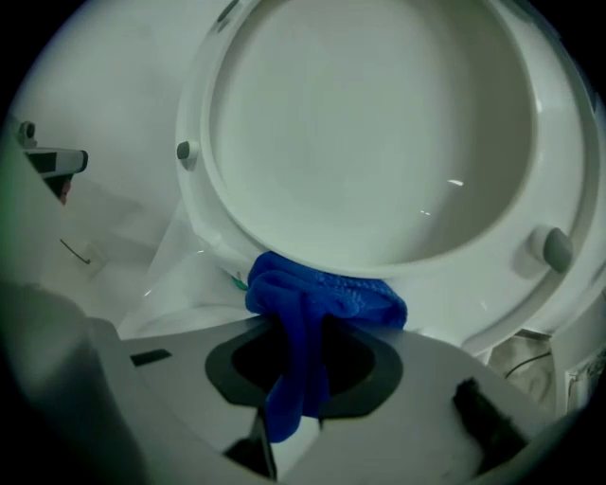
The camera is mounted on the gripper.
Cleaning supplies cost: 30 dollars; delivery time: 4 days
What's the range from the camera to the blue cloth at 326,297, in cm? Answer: approx. 9.5 cm
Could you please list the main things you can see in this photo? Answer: I can see a toilet with its seat raised, a cloth, parts of a gripper, and a device with a dark end at the left.
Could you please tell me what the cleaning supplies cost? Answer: 30 dollars
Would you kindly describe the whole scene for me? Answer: A wrist or gripper camera looks at a white toilet with its seat and lid raised. The gripper at the bottom of the view is holding a crumpled cloth against it. The surroundings are mostly pale, and the corners of the image are dark.
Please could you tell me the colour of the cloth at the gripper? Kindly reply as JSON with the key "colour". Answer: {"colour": "blue"}
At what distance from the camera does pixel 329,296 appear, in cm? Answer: approx. 9.5 cm
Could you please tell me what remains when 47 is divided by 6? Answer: The remainder is 5 when 47 is divided by 6.
